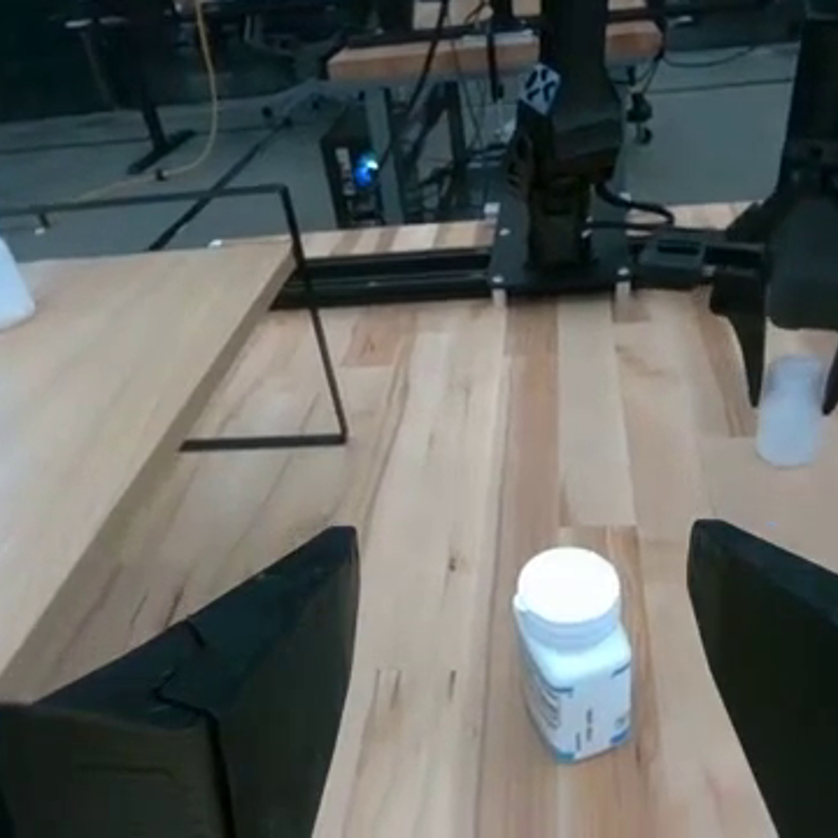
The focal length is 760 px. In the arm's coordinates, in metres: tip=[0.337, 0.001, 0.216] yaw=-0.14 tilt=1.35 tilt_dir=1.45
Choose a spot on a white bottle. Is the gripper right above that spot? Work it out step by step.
White bottle: at (573, 652)
Going straight down, the gripper lands: below the picture
Gap right in the picture ≈ 0.020 m
Gap up in the picture ≈ 0.114 m
Picture right, in the arm's axes = (cos(yaw), sin(yaw)) = (cos(-0.14), sin(-0.14)) = (0.990, -0.140)
Picture up, in the arm's axes = (-sin(yaw), cos(yaw)) = (0.140, 0.990)
Move = gap right × picture right + gap up × picture up = 0.020 × (0.990, -0.140) + 0.114 × (0.140, 0.990) = (0.036, 0.110) m
Goal = tip + move = (0.337, 0.001) + (0.036, 0.110) = (0.373, 0.111) m
Length of the move = √(0.036² + 0.110²) = 0.116 m
Lined up (within 0.02 m)? 0.116 ≥ 0.02, so no
